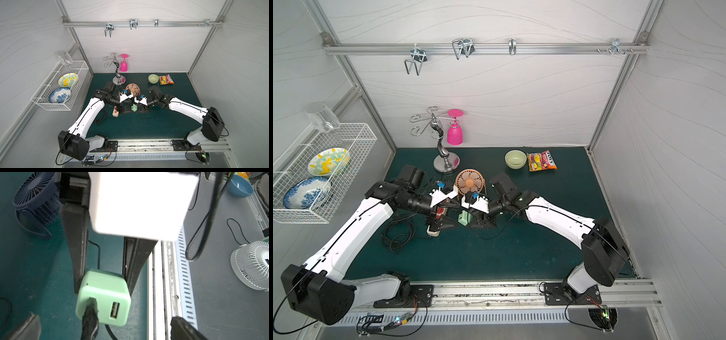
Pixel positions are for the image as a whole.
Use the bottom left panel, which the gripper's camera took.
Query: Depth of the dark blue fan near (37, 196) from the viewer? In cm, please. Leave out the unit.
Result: 23.3
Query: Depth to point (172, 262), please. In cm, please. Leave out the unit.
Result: 44.3
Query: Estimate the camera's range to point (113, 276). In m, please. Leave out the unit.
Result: 0.137
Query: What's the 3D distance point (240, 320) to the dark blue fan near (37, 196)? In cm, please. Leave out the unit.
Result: 57.3
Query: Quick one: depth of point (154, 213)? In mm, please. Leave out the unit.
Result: 63
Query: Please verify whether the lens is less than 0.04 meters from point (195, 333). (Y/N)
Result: N
